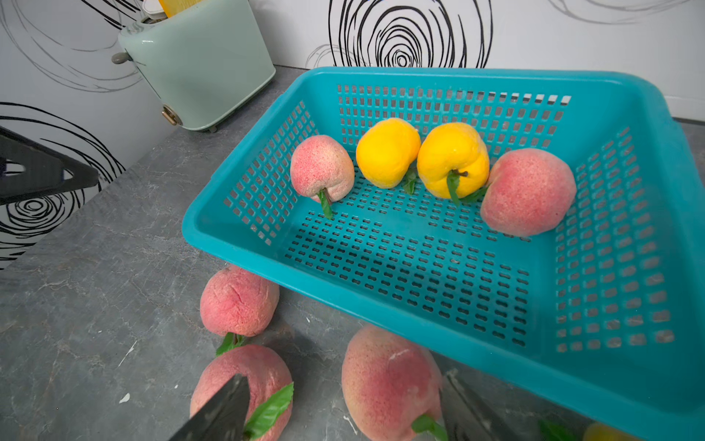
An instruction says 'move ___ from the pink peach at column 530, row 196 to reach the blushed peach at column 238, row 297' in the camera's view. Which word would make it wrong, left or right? right
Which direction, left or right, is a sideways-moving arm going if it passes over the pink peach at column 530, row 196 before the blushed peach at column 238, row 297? left
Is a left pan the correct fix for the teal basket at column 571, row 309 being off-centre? no
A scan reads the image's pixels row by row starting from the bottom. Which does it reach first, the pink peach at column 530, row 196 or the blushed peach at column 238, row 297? the blushed peach
